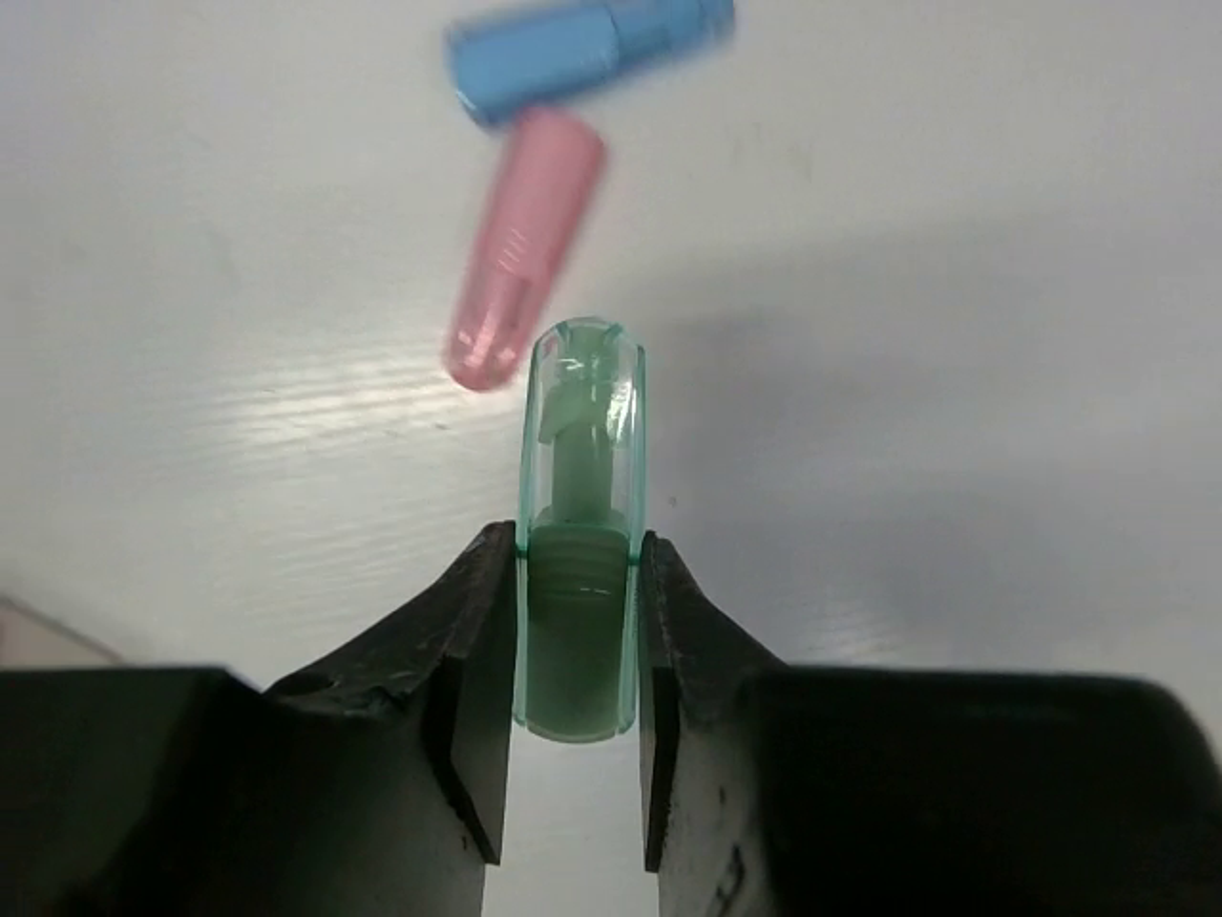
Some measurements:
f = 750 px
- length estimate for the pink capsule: 8.2 cm
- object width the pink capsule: 2.6 cm
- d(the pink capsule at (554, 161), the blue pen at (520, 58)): 2.9 cm
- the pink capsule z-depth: 21.3 cm
